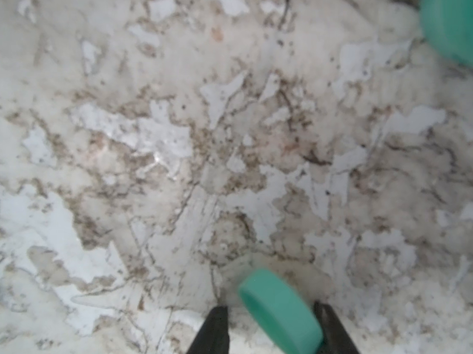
Give the distance from the end effector fingertips to the green cap seen at 299,331. [mm] Tell me briefly. Close to 22 mm.
